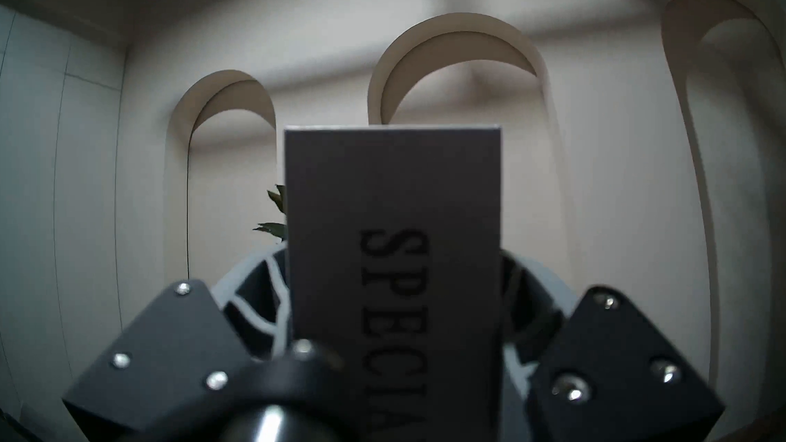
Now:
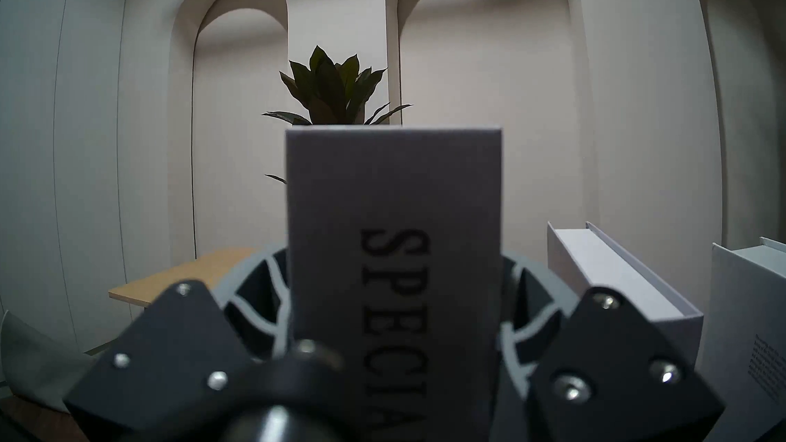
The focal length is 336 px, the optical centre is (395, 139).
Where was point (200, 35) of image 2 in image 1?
[194, 134]
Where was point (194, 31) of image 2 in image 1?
[188, 130]
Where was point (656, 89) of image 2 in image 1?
[635, 184]
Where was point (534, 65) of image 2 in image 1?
[515, 161]
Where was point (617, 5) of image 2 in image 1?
[590, 103]
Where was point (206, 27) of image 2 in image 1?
[200, 127]
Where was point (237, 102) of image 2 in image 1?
[230, 201]
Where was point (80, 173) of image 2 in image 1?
[81, 272]
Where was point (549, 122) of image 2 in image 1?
[535, 217]
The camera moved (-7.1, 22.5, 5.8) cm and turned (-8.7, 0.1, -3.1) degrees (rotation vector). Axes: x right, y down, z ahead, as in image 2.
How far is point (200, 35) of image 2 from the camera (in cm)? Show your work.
Same point in image 1: (194, 134)
Lens distortion: too large to triangulate
Estimated depth ≈ 194.4 cm
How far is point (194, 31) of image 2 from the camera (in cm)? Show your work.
Same point in image 1: (188, 130)
Lens distortion: too large to triangulate
Estimated depth ≈ 192.8 cm
